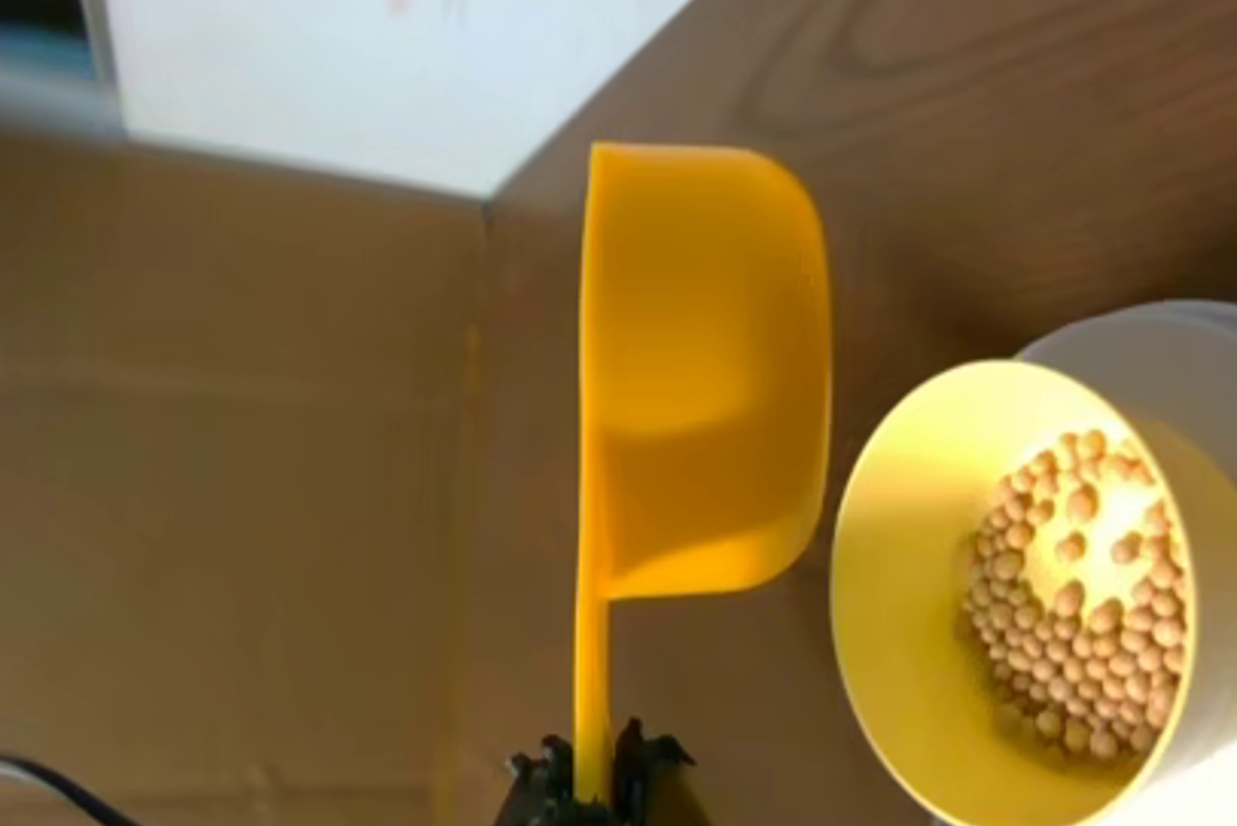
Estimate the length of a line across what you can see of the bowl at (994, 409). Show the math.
True size ~ 11.5 cm
Edge pixels: (851, 698), (1224, 474)
Size in the image = sqrt((1224 - 851)**2 + (698 - 474)**2) = 435 px
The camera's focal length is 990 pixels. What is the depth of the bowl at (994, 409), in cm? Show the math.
Distance = focal length * true size / size in the image = 990 * 11.5 / 435 = 26.2 cm
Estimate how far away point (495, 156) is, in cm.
90.3
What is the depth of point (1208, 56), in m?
0.288
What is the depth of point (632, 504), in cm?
10.6
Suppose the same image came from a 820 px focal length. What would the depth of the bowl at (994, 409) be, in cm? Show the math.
Distance = focal length * true size / size in the image = 820 * 11.5 / 435 = 21.7 cm
